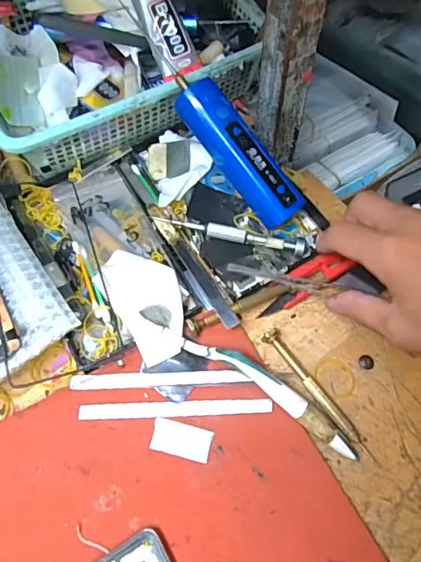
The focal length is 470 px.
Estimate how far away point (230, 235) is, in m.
0.380
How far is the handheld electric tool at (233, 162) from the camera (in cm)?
38.6
